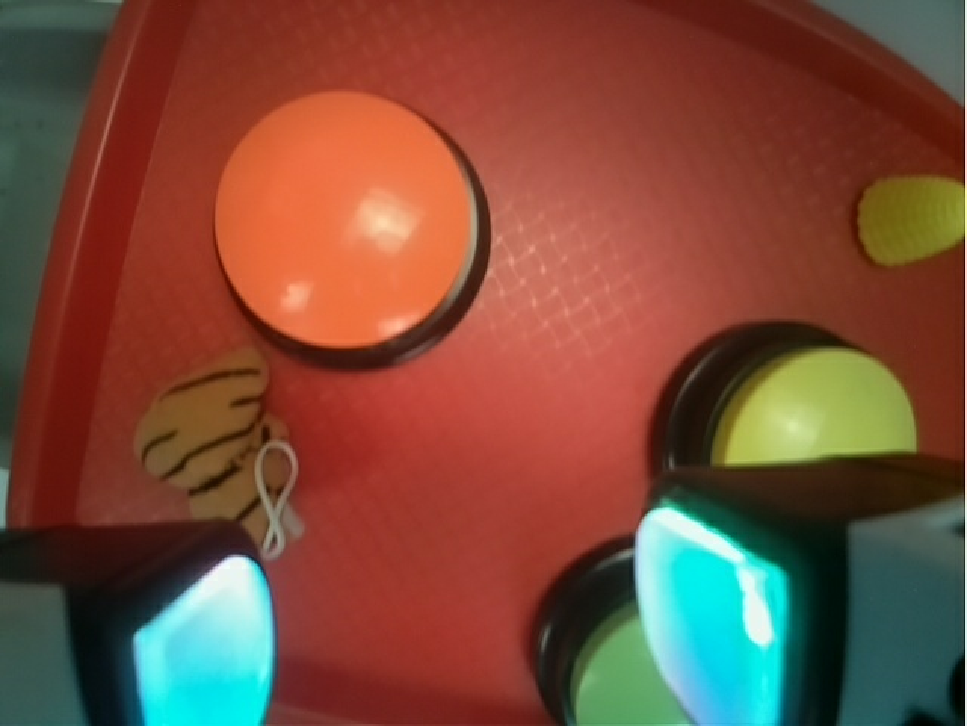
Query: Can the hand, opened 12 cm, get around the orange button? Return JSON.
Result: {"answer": true}
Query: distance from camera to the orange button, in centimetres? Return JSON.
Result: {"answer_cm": 13.6}
